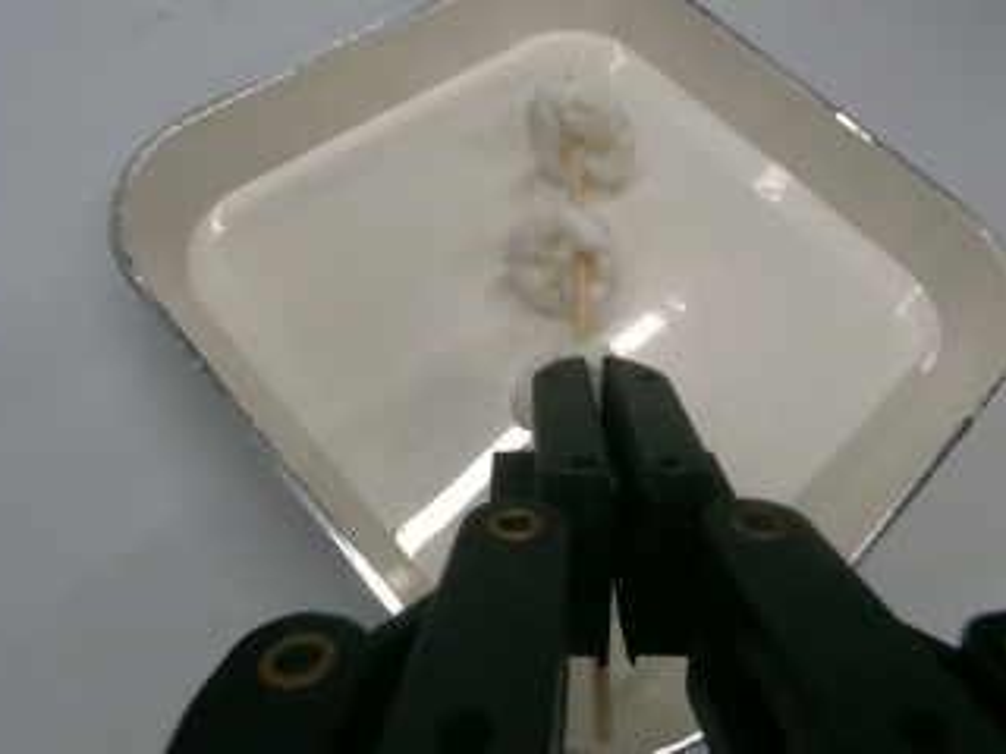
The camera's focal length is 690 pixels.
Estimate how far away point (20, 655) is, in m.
0.110
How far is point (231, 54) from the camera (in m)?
0.174
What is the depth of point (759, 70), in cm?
17.2
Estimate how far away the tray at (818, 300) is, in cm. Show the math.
Real size: about 17.6 cm
Edge pixels: (173, 330), (999, 246)
Size in pixels = sqrt((999 - 173)^2 + (330 - 246)^2) = 830 px
Distance = focal length * real size / size in pixels = 690 * 17.6 / 830 = 14.6 cm
